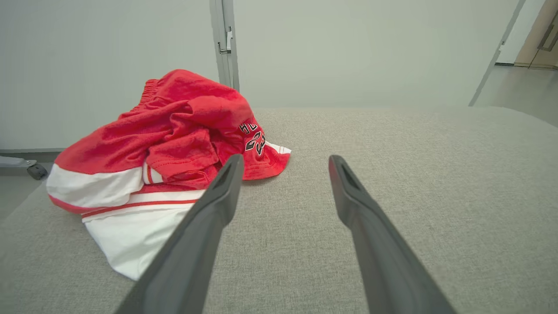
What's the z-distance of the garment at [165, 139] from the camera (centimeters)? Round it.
Maybe 21 cm.
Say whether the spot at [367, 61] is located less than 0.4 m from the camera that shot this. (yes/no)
no
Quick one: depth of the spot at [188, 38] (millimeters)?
Its depth is about 611 mm.
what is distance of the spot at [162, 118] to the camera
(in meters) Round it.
I'd say 0.21 m.
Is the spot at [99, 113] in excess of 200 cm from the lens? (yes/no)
no
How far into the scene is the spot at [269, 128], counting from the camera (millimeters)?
357 mm.
